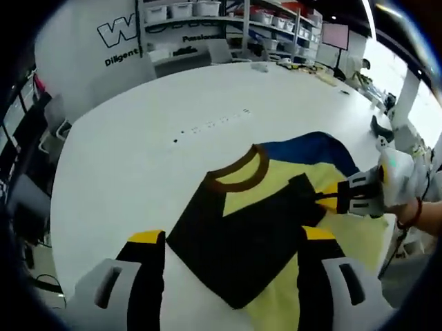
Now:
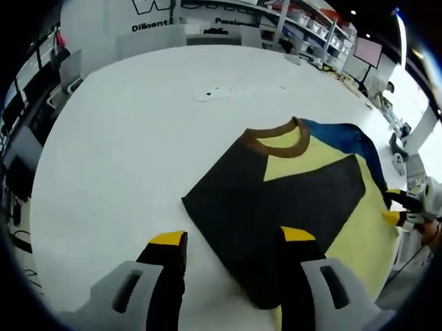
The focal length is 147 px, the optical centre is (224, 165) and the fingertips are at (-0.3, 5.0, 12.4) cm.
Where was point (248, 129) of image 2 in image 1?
[209, 172]
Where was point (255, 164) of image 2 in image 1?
[215, 203]
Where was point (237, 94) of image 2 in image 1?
[202, 132]
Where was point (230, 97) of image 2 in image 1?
[196, 137]
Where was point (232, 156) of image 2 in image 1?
[197, 200]
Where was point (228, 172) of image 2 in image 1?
[194, 214]
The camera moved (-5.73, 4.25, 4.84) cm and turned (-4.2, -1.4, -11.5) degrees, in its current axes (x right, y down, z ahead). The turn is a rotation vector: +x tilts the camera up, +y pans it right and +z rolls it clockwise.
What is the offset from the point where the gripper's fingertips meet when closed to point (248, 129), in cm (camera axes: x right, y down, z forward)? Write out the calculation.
Match in image 1: (209, 172)
Lens distortion: small
Corrected for the turn = (209, 172) rotated by (4.2, 1.4, 11.5) degrees = (213, 159)
Parallax in x = 213 - 248 = -35 px
Pixels from centre = 213 - 224 = -11 px
Depth = (focal length * move right - pixels from centre * move ahead) / parallax = (147 * (-5.73) - (-11) * 4.84) / (-35) = (-842.31 - (-53.24)) / (-35) = -789.07 / (-35) = 22.5 cm
Right of the camera ~ 3.8 cm
Down from the camera ~ -5.6 cm
Offset = (right, down, depth) - fingertips = (3.8, -5.6, 22.5) - (-0.3, 5.0, 12.4) = (4.1, -10.6, 10.1) cm
Would closing now pinch that exact spot? no
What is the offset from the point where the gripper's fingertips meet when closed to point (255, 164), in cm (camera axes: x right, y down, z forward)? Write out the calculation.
Match in image 1: (215, 203)
Lens distortion: small
Corrected for the turn = (215, 203) rotated by (4.2, 1.4, 11.5) degrees = (212, 190)
Parallax in x = 212 - 255 = -43 px
Pixels from centre = 212 - 224 = -12 px
Depth = (focal length * move right - pixels from centre * move ahead) / parallax = (147 * (-5.73) - (-12) * 4.84) / (-43) = (-842.31 - (-58.08)) / (-43) = -784.23 / (-43) = 18.2 cm
Right of the camera = (x - centre x) * depth / focal length = (255 - 224) * 18.2 / 147 = 3.8 cm
Down from the camera = (y - centre y) * depth / focal length = (164 - 165) * 18.2 / 147 = -0.1 cm
Offset = (right, down, depth) - fingertips = (3.8, -0.1, 18.2) - (-0.3, 5.0, 12.4) = (4.1, -5.1, 5.8) cm
Would closing now pinch that exact spot? no
